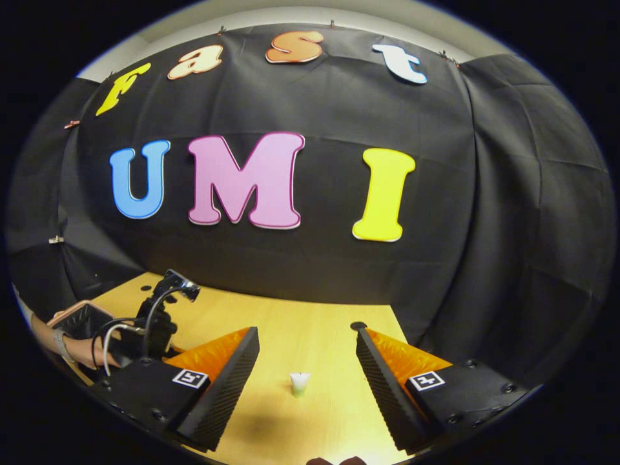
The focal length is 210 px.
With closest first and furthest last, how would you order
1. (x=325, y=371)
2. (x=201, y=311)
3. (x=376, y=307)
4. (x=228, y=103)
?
(x=325, y=371), (x=228, y=103), (x=201, y=311), (x=376, y=307)

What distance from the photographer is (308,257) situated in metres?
0.62

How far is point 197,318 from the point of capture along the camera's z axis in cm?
52.9

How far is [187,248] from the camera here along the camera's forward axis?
0.63 meters

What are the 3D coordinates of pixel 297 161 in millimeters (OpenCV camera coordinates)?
(-34, -223, 539)

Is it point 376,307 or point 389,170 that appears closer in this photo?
point 389,170

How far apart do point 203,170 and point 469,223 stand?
91.8 centimetres

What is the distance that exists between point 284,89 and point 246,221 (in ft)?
1.57

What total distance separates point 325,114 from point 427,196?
0.41 m

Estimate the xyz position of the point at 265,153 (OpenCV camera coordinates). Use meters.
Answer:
(-0.124, -0.250, 0.528)

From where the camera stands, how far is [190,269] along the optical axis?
0.67m

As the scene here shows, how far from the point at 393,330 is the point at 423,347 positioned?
0.44 meters

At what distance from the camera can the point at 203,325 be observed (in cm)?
50.2

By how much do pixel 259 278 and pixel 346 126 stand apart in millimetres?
604

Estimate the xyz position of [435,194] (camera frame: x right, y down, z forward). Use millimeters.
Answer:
(400, -141, 562)

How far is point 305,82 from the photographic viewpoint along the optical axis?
471mm

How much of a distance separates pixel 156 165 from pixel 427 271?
3.375 feet

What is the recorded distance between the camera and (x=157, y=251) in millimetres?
642

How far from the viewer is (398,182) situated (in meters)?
0.55

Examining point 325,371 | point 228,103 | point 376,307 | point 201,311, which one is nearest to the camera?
point 325,371

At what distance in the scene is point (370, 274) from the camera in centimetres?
63.9

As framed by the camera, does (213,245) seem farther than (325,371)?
Yes

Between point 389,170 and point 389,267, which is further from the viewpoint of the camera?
point 389,267
